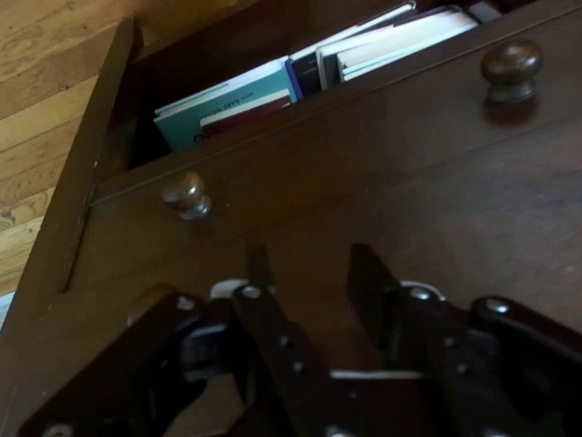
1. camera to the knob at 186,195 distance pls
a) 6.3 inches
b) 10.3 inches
b) 10.3 inches
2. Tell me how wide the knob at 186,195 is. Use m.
0.022 metres
